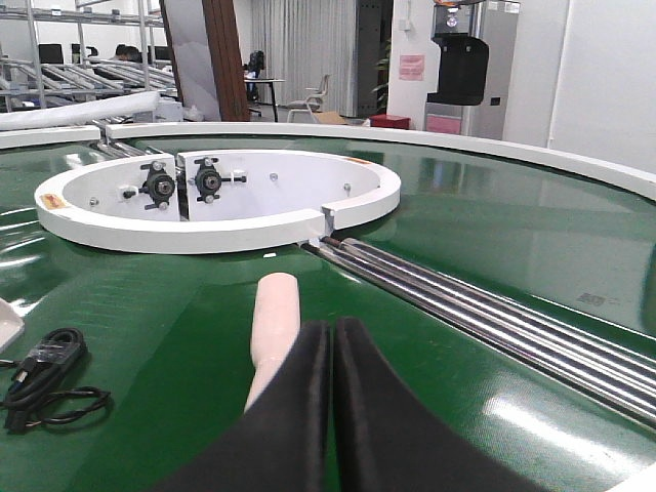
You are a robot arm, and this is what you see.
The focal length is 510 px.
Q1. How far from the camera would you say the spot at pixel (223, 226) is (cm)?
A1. 67.5 cm.

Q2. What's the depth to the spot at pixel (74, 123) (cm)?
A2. 182.1 cm.

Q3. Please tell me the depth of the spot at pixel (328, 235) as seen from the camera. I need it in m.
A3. 0.752 m.

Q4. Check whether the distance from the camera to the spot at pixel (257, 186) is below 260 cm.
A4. Yes.

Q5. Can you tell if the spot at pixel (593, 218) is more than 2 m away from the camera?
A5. No.

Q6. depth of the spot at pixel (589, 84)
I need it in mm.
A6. 3203 mm.

